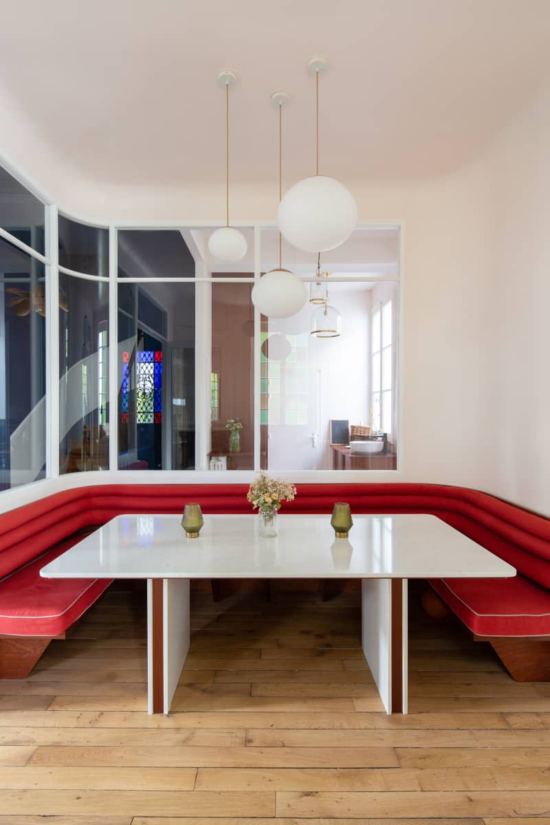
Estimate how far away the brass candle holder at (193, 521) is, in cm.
244.5
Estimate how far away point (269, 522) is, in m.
2.484
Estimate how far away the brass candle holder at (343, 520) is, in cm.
241.6
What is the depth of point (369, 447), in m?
3.918
